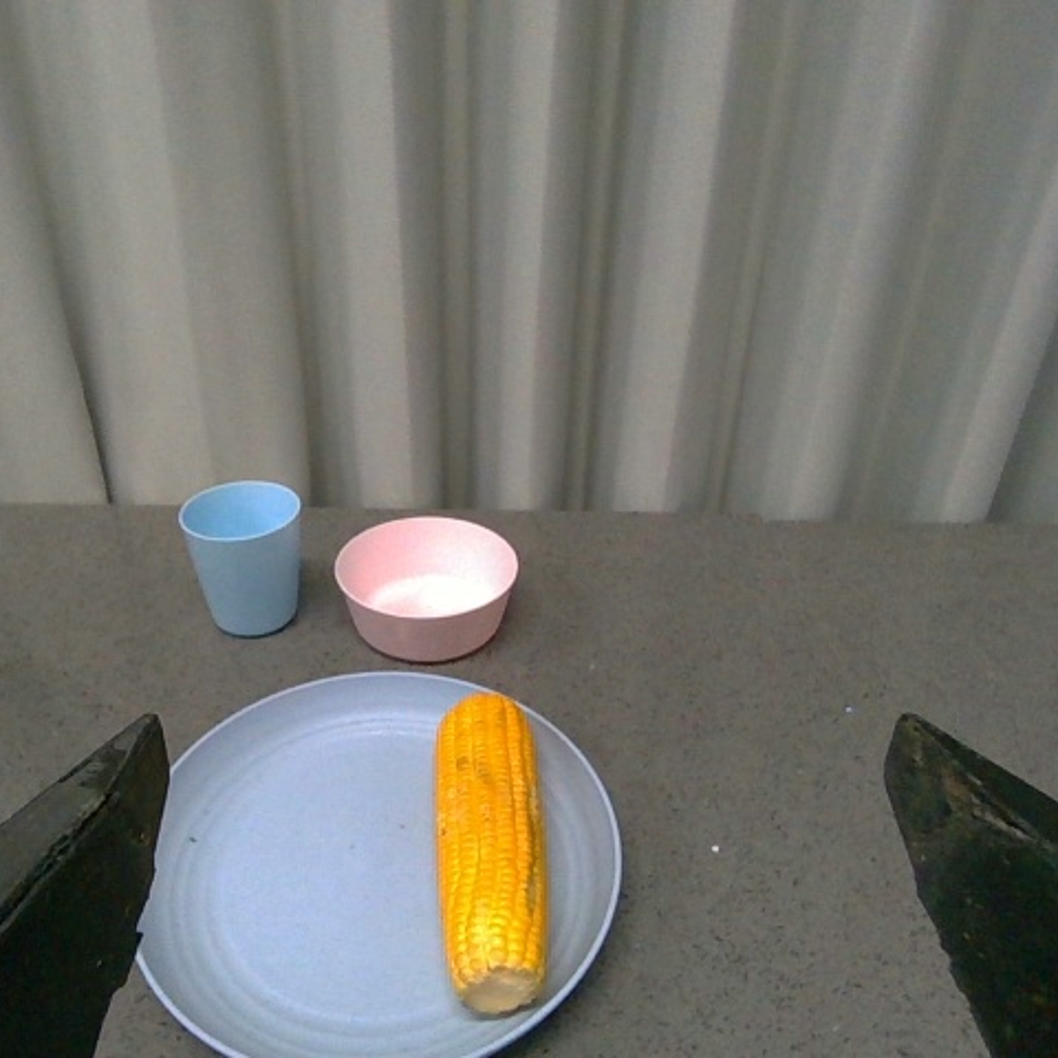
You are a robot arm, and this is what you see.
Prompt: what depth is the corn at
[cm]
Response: Estimated at 35.8 cm.

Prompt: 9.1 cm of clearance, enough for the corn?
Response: yes

